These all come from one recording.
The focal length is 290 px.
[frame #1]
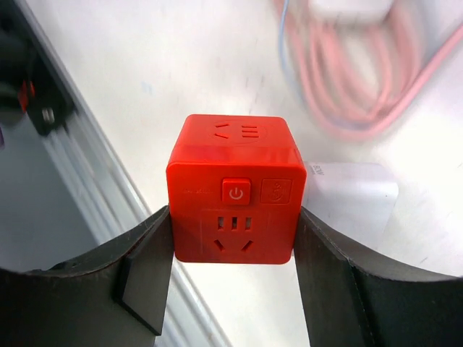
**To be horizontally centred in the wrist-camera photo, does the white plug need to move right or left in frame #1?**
left

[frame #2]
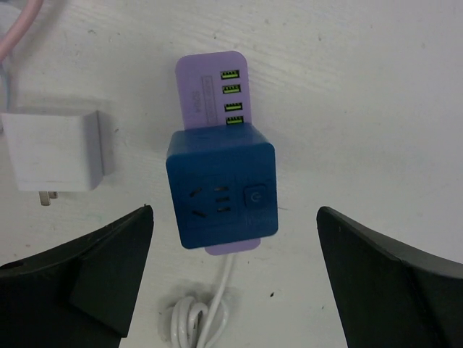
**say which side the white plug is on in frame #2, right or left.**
left

